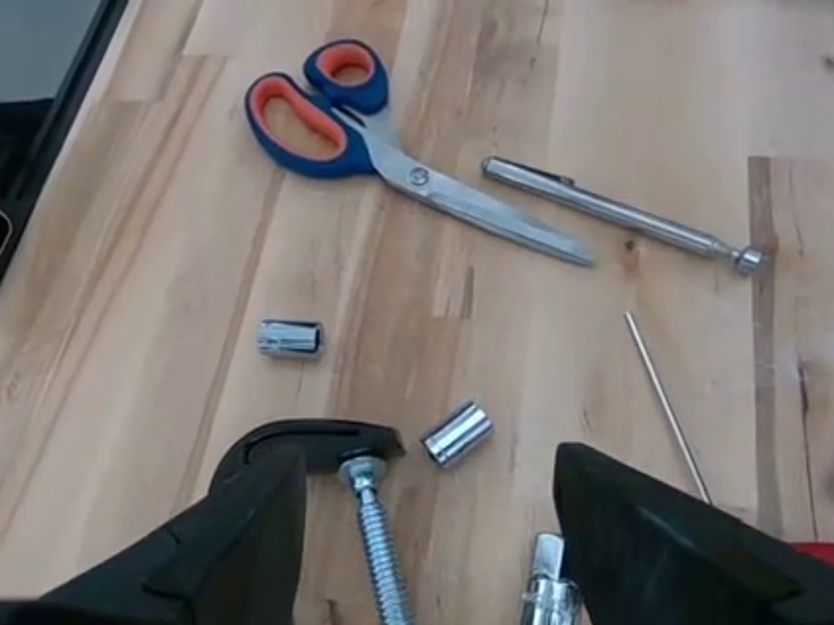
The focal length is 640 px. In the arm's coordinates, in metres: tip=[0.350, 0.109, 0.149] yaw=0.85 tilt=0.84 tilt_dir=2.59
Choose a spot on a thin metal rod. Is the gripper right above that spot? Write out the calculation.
Thin metal rod: pixel (629, 316)
Going straight down, the gripper lands at: (469, 580)
Offset right in the image ~ 0.075 m
Offset up in the image ~ 0.107 m
Image right, in the arm's axes = (cos(yaw), sin(yaw)) = (cos(0.85), sin(0.85)) = (0.660, 0.751)
Image up, in the arm's axes = (-sin(yaw), cos(yaw)) = (-0.751, 0.660)
Move = offset right * image right + offset up * image up = 0.075 * (0.660, 0.751) + 0.107 * (-0.751, 0.660) = (-0.031, 0.127) m
Goal = tip + move = (0.350, 0.109) + (-0.031, 0.127) = (0.319, 0.236) m
Distance to move = sqrt((-0.031)**2 + 0.127**2) = 0.131 m
Lined up (within 0.02 m)? 0.131 >= 0.02, so no
